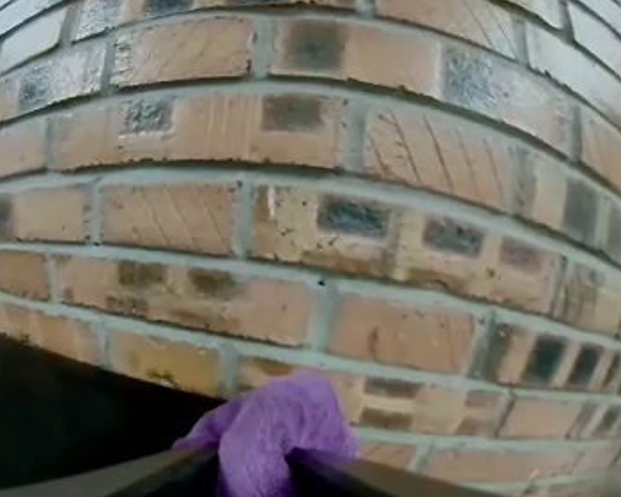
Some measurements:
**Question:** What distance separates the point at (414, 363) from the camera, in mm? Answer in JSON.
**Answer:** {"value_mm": 188}

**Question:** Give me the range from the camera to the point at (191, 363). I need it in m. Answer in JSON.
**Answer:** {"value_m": 0.183}

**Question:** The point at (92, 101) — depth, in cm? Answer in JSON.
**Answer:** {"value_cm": 16.5}

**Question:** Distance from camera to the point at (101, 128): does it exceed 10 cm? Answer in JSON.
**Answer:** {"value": true}

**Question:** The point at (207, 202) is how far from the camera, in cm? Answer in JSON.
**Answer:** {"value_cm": 17.5}

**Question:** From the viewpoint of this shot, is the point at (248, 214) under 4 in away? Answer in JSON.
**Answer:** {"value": false}

